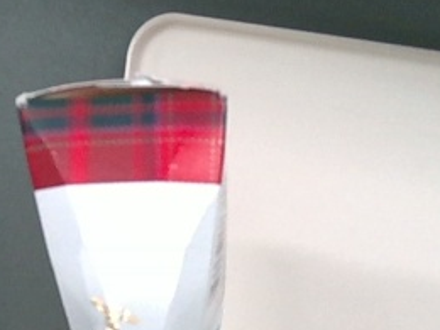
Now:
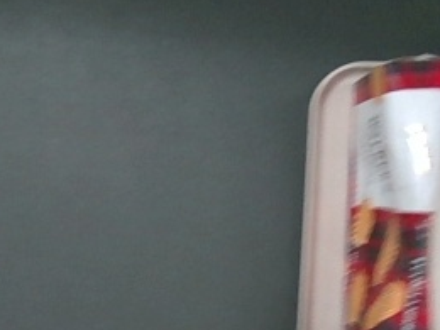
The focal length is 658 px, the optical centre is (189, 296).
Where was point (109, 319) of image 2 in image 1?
out of view
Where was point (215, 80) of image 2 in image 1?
[33, 14]
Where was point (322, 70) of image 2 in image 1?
[142, 17]
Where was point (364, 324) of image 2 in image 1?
hidden
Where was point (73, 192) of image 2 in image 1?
out of view
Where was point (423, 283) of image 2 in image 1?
hidden
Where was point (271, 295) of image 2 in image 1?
hidden
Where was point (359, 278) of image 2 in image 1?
hidden
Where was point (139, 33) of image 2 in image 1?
out of view
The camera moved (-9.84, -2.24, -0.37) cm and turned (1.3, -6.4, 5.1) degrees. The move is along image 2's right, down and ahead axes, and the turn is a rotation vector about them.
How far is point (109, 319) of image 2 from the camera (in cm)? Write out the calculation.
Same point in image 1: out of view, so can't triangulate
Depth by eye ≈ 54.0 cm
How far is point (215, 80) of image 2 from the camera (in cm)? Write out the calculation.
Same point in image 1: (33, 14)
Lens distortion: small
Without the rotation = (33, 14) rotated by (-1.3, 6.4, -5.1) degrees = (87, 49)
Disparity in x = 87 - 215 = -128 px
Pixels from centre = 87 - 189 = -102 px
Depth = (focal length · move right - pixels from centre · move ahead) / disparity = (658 · (-9.84) - (-102) · (-0.37)) / (-128) = (-6474.72 - 37.74) / (-128) = -6512.46 / (-128) = 50.9 cm
